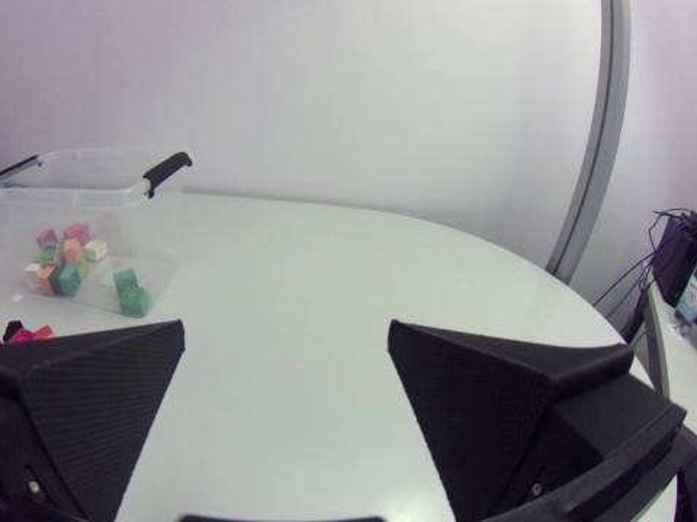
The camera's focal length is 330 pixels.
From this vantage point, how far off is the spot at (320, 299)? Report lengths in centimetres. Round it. It's roughly 45 cm from the lens.
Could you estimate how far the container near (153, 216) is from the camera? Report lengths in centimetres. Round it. The camera is 33 cm from the container near (153, 216).
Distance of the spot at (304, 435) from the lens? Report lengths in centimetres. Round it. That's 27 cm.
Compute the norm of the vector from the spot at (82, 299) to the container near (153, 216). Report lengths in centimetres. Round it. Around 16 cm, point to point.
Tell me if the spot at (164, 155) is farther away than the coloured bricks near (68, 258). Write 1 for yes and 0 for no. 1
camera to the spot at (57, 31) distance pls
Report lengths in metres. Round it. About 0.43 m from the camera.
